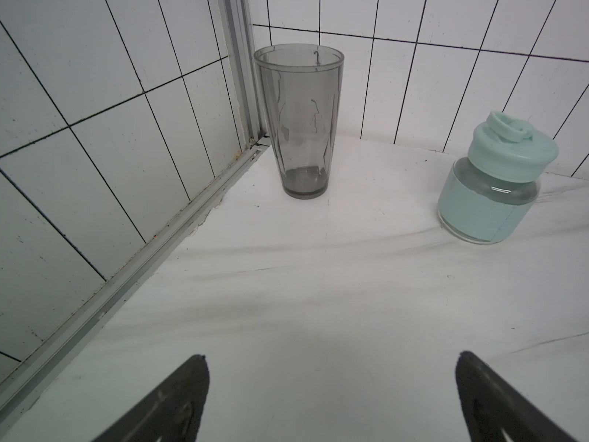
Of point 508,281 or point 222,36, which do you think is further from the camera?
point 222,36

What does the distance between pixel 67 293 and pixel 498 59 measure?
544mm

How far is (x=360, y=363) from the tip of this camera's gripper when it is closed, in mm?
91

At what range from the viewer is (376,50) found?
0.336 metres

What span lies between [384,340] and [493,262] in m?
0.134

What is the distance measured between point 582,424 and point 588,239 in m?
0.186

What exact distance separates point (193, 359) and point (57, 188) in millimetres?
256

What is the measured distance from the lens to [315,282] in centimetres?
21.2

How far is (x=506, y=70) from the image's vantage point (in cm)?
28.8

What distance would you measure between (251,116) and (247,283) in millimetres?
329

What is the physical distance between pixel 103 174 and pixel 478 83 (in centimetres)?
46.7

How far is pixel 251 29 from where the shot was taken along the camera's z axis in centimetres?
38.8

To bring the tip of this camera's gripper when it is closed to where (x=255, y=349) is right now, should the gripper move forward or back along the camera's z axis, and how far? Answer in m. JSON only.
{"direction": "forward", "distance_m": 0.085}

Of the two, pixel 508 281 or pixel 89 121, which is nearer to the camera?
pixel 508 281

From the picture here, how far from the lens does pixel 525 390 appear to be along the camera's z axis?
146 millimetres

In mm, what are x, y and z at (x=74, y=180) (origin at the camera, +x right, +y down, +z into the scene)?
(-210, -36, 266)

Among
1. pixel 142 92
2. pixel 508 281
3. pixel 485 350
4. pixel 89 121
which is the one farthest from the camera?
pixel 142 92

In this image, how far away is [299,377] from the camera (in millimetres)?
166

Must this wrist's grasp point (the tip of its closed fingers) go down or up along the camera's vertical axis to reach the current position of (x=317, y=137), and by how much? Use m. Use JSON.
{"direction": "up", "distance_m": 0.129}

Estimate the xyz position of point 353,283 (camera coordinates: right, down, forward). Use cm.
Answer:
(5.2, 5.1, 20.9)

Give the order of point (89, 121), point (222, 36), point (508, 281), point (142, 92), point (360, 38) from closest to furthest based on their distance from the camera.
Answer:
point (508, 281)
point (89, 121)
point (142, 92)
point (360, 38)
point (222, 36)

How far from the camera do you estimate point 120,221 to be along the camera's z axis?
1.016ft

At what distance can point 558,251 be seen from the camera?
0.215 metres

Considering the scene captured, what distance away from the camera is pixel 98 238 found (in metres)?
0.292

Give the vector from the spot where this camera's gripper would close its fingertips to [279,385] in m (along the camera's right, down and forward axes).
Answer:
(-0.020, 0.050, 0.069)

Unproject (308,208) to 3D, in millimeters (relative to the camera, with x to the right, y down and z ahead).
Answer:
(18, -13, 275)
